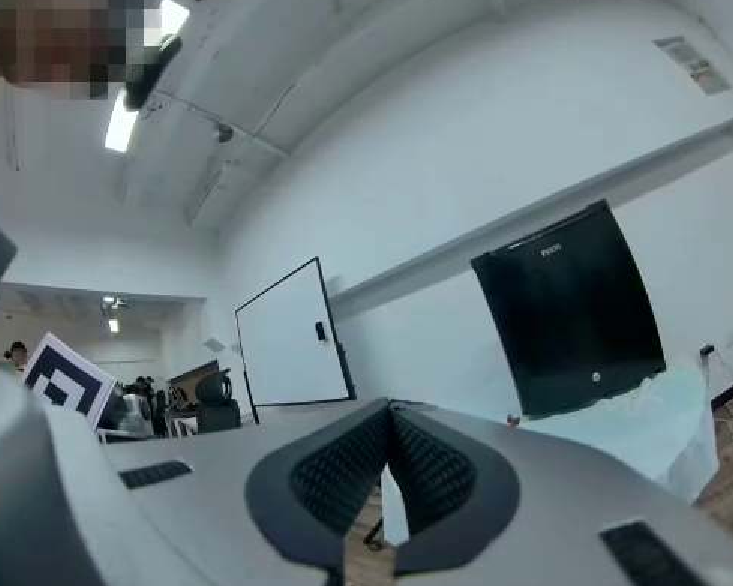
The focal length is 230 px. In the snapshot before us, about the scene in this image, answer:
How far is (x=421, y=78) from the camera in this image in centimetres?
120.8

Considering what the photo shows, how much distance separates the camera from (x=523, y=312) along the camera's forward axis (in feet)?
1.62

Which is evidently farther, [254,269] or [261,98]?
[254,269]

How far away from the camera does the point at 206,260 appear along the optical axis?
2.66 m

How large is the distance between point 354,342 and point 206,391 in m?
0.96

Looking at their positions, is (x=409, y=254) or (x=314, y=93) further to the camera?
(x=314, y=93)

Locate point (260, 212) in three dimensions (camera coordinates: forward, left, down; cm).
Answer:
(218.6, 111.5, -83.0)

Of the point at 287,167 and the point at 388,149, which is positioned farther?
the point at 287,167

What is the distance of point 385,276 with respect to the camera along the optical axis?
55.16 inches

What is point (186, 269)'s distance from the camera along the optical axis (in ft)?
7.97

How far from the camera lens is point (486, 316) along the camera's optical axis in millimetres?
1096

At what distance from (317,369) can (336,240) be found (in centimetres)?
85.8

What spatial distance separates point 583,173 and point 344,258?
1.44m

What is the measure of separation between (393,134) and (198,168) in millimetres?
2157

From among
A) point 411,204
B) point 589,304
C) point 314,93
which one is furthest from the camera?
point 314,93

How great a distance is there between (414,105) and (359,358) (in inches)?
70.74

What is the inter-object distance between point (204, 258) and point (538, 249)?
337.6cm

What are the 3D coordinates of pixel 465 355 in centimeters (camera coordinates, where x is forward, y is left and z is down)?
(114.9, -53.9, 35.1)

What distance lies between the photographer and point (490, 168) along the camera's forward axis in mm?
974

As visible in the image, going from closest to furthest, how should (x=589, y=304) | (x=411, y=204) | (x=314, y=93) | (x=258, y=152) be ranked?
1. (x=589, y=304)
2. (x=411, y=204)
3. (x=314, y=93)
4. (x=258, y=152)

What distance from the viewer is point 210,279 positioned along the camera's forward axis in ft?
8.64

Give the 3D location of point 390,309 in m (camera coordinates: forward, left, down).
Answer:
(1.439, -0.153, 0.106)

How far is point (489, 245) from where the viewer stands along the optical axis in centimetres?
110.0
